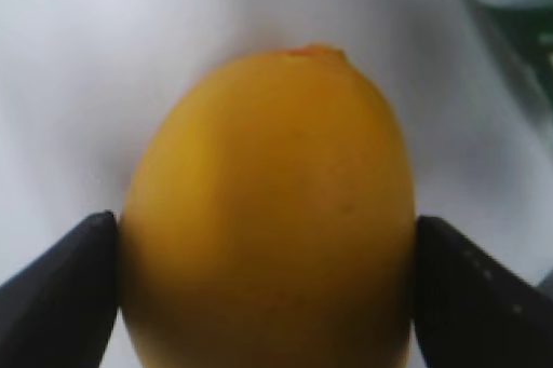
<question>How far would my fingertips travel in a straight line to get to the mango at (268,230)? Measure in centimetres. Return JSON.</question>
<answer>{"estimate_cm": 3.1}</answer>
